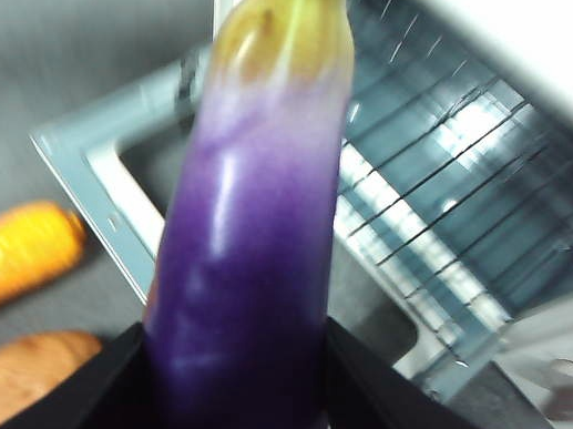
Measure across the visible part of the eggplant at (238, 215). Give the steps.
Real size ≈ 3.5 cm
Opposite edges: (168, 211), (333, 222)
Size in the image = √((333 - 168)² + (222 - 211)²) = 165 px
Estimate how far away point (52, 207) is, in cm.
33.6
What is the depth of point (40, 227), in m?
0.32
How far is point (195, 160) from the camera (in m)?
0.10
